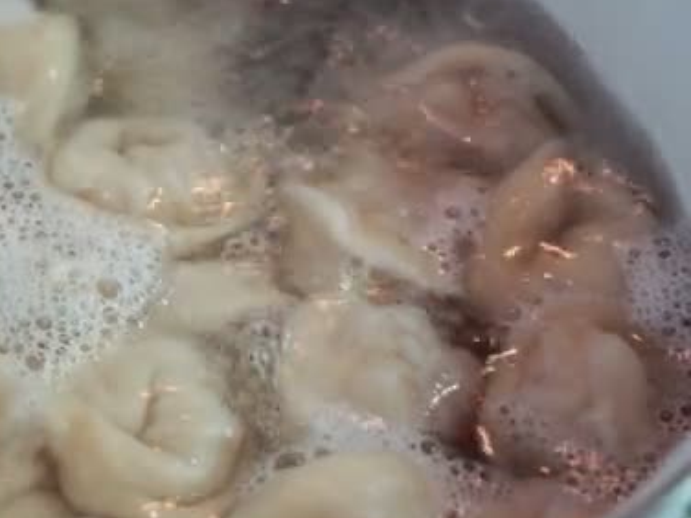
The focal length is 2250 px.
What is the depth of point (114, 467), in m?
0.417
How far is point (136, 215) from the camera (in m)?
0.469
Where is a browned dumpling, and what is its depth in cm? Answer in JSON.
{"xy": [471, 107], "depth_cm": 49.2}
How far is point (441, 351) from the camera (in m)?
0.446
